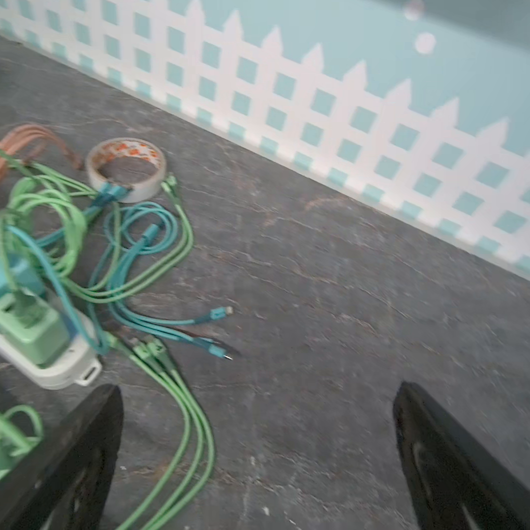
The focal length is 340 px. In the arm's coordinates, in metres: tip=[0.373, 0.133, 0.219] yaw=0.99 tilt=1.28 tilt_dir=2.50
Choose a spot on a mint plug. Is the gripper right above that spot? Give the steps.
Mint plug: at (24, 324)
Where the gripper would land: (202, 521)
Gap right in the image: about -0.134 m
Gap up in the image: about 0.080 m
Image right, in the arm's axes = (cos(yaw), sin(yaw)) = (cos(0.99), sin(0.99)) = (0.549, 0.836)
Image up, in the arm's axes = (-sin(yaw), cos(yaw)) = (-0.836, 0.549)
Move = gap right * image right + gap up * image up = -0.134 * (0.549, 0.836) + 0.080 * (-0.836, 0.549) = (-0.140, -0.068) m
New position = tip + move = (0.373, 0.133) + (-0.140, -0.068) = (0.233, 0.065) m
Distance to move = sqrt((-0.140)^2 + (-0.068)^2) = 0.156 m
Lined up (within 0.02 m)? 0.156 >= 0.02, so no
